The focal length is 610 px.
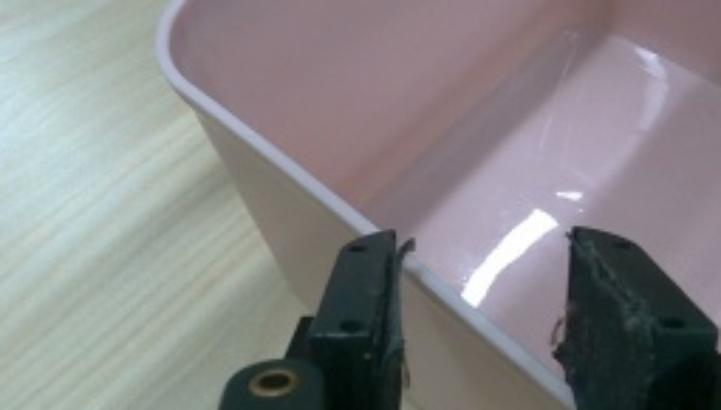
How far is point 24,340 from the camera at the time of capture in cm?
25.1

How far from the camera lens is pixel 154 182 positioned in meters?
0.286

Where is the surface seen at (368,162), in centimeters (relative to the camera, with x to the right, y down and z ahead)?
(0.4, -1.6, 24.1)

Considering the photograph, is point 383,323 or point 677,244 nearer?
point 383,323

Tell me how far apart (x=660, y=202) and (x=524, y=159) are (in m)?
0.058

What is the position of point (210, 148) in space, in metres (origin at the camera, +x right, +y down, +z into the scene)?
(-0.067, -0.026, 0.292)

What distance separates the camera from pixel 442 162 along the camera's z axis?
0.852 feet

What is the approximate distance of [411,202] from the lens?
0.826 feet

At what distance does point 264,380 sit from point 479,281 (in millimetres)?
171

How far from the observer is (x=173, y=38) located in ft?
0.456

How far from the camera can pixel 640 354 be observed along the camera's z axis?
2.60 inches

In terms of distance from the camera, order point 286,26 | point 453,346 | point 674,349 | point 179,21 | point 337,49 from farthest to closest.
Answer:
point 337,49
point 286,26
point 179,21
point 453,346
point 674,349

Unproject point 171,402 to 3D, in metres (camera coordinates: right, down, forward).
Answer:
(-0.068, 0.072, 0.228)

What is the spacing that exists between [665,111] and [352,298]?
23.0 cm

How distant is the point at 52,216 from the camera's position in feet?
0.927

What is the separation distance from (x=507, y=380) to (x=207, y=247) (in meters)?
0.188

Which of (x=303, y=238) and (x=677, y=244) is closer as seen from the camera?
(x=303, y=238)

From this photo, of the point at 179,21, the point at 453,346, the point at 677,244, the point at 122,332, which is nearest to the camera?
the point at 453,346

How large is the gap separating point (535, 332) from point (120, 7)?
0.284 metres

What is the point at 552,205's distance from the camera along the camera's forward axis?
0.793 ft

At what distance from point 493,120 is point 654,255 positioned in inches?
3.53

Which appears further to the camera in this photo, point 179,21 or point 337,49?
point 337,49

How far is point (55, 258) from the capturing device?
0.270 meters
